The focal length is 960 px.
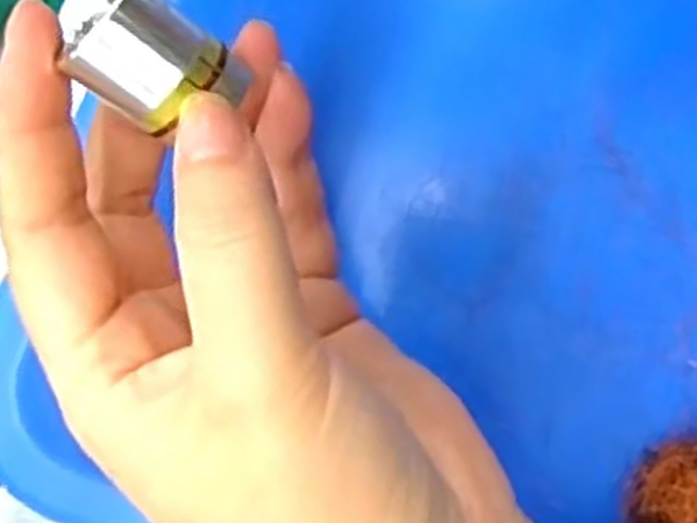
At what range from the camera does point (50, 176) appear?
192 millimetres

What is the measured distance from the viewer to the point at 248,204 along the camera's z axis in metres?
0.175

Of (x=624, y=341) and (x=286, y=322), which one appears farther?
(x=624, y=341)

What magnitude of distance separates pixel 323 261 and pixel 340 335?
0.017m

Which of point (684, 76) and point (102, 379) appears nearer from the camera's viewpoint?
point (102, 379)

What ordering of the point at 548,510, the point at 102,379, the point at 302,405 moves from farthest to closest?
1. the point at 548,510
2. the point at 102,379
3. the point at 302,405

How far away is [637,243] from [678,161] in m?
0.028

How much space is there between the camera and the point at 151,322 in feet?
0.659

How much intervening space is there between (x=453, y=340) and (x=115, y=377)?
11.2 centimetres

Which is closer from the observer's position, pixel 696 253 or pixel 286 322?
pixel 286 322

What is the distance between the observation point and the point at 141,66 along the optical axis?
0.609 feet

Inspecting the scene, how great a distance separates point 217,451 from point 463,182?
13.1 centimetres

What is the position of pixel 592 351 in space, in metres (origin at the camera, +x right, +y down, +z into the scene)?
(0.070, 0.026, 0.270)

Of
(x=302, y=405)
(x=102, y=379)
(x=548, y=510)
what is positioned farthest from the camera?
(x=548, y=510)

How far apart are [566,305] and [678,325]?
3.2 centimetres

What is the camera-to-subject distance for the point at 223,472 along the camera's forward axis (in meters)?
0.174

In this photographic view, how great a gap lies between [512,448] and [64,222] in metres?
0.139

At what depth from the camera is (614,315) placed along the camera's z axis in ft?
0.887

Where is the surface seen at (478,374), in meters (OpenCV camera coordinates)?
(0.037, 0.032, 0.274)

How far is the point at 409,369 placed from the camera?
0.219m

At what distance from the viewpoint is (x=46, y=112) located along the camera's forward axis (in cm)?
18.9

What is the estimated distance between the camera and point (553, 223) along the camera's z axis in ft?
0.902

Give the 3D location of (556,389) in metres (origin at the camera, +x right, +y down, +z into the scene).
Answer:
(0.059, 0.036, 0.270)
